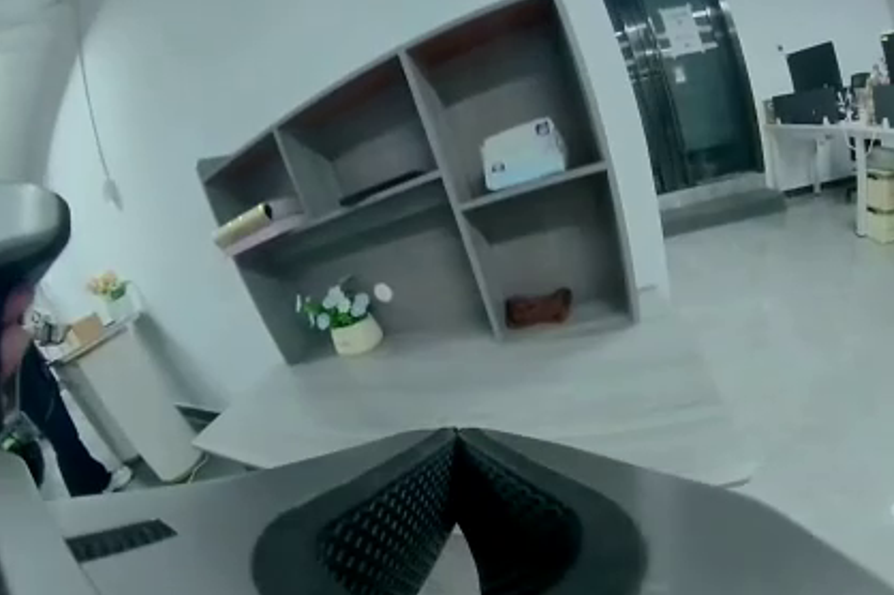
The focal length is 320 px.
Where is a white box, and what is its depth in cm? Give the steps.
Location: (522, 157)
Endpoints: (481, 165), (563, 141)
Size in the image = sqrt((563 - 481)^2 + (165 - 141)^2) = 85 px
Actual size: about 13.6 cm
Depth = focal length * actual size / size in the image = 320 * 13.6 / 85 = 51.2 cm
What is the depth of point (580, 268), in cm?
62.0
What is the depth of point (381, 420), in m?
0.479
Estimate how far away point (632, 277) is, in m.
0.497
